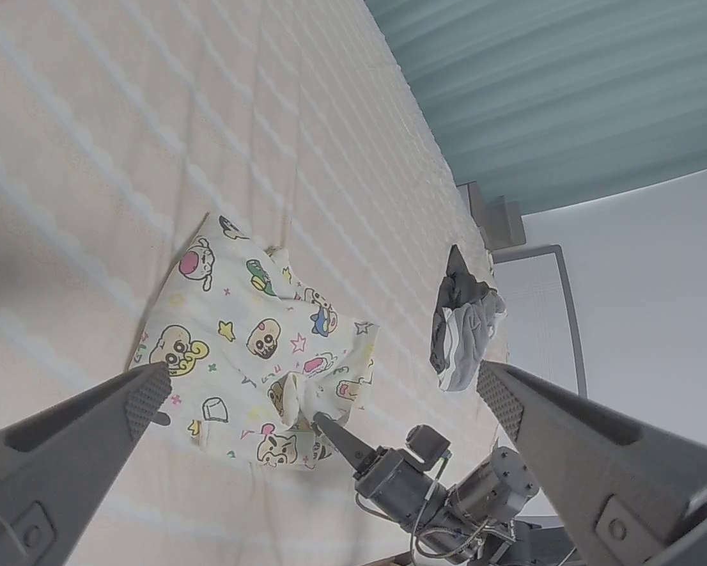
Estimate the distance from the camera to the spot at pixel (365, 329).
Looks like 0.48 m.

Estimate the distance from the camera to the spot at pixel (303, 408).
Looks like 0.39 m.

Estimate the distance from the camera to the spot at pixel (605, 194).
Looks like 1.82 m.

